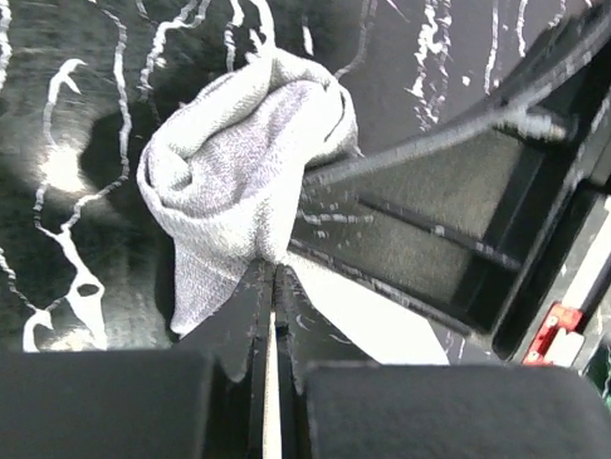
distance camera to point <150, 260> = 16.5cm
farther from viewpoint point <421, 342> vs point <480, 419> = Point <421, 342>
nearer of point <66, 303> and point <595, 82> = Point <595, 82>
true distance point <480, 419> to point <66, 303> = 14.7cm
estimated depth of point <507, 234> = 13.9cm
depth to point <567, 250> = 12.3cm
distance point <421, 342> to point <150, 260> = 13.4cm
